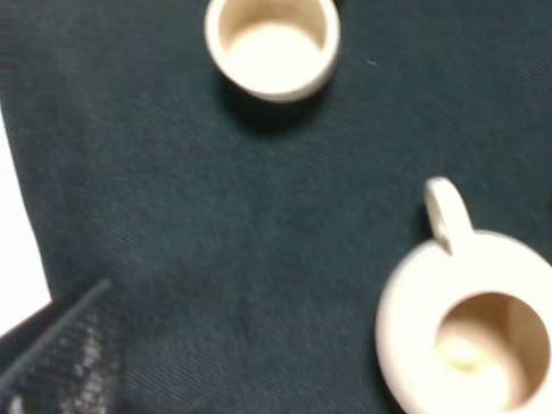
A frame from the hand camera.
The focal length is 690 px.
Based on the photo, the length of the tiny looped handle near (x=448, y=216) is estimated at 0.034 metres.
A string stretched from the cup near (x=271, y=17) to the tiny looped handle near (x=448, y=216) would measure 0.125 metres.
